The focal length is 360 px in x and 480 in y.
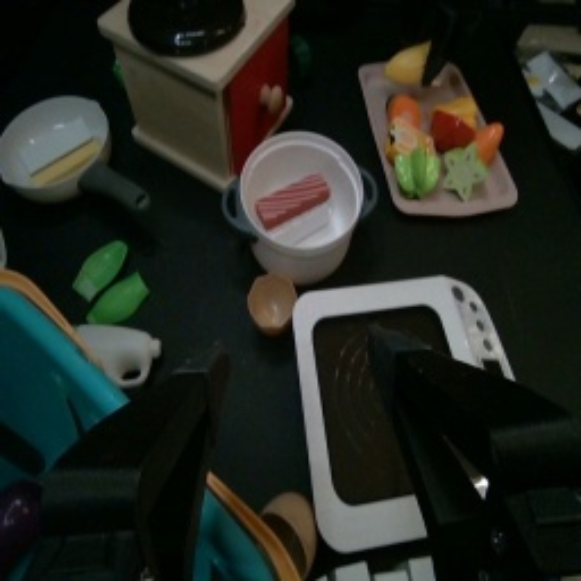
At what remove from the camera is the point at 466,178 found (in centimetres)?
38.3

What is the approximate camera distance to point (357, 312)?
1.001 feet

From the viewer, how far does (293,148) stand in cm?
36.0
